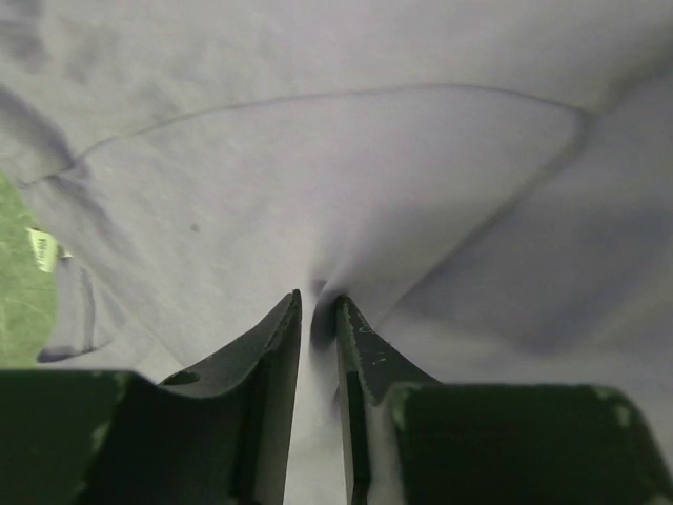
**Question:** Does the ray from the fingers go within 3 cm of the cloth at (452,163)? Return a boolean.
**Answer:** false

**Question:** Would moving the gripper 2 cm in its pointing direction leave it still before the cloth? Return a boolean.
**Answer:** true

